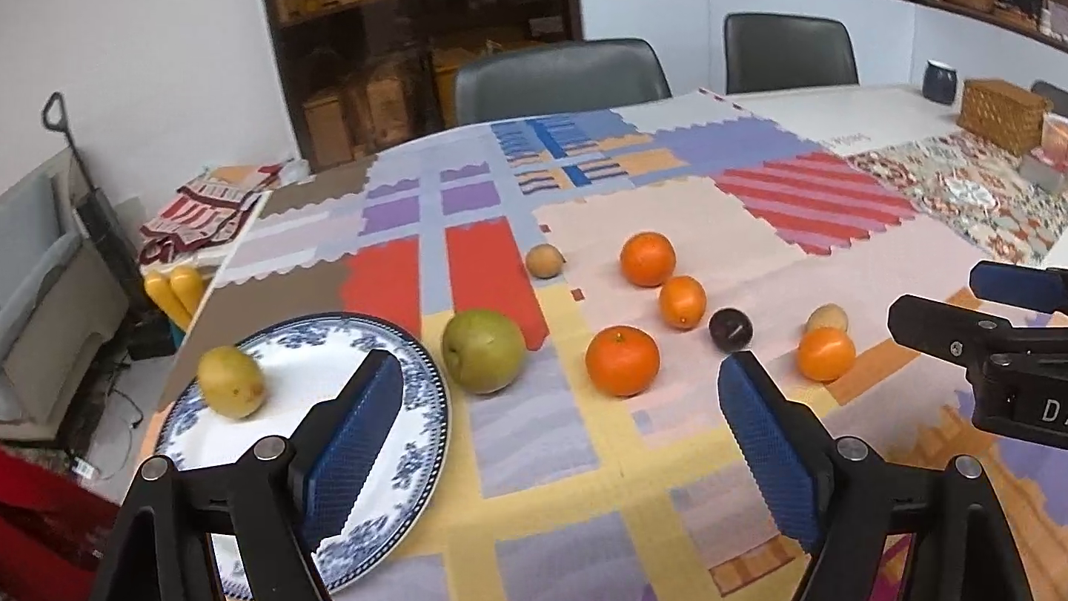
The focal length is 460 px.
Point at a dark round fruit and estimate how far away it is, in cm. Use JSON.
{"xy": [732, 330], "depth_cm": 25.0}
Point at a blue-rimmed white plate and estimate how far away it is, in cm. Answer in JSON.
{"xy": [307, 357], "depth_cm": 27.5}
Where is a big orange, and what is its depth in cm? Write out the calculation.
Location: (621, 357)
Edges: (588, 347), (656, 374)
Apparent span = sqrt((656 - 588)^2 + (374 - 347)^2) = 73 px
True span ≈ 4.0 cm
Distance = focal length * true span / apparent span = 460 * 4.0 / 73 = 25.2 cm
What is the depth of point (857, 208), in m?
0.384
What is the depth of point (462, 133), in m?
0.666
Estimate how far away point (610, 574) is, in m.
0.155
